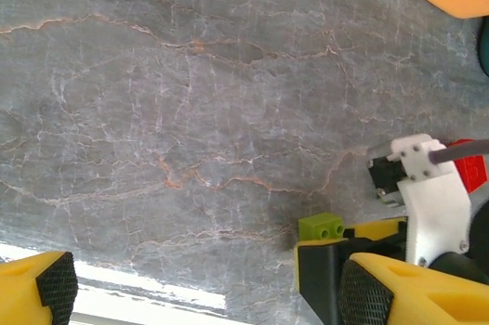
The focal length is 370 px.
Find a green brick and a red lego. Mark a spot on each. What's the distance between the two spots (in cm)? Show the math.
Green brick: pixel (324, 226), depth ≈ 29.6 cm
Red lego: pixel (471, 168), depth ≈ 37.4 cm
Offset across the image ≈ 18.3 cm
Depth offset = 37.4 - 29.6 = 7.8 cm
Straight-line distance = sqrt(offset across the image^2 + depth offset^2) = sqrt(18.3^2 + 7.8^2) = 19.9 cm
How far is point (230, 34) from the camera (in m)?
0.28
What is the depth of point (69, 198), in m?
0.24
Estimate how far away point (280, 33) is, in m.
0.30
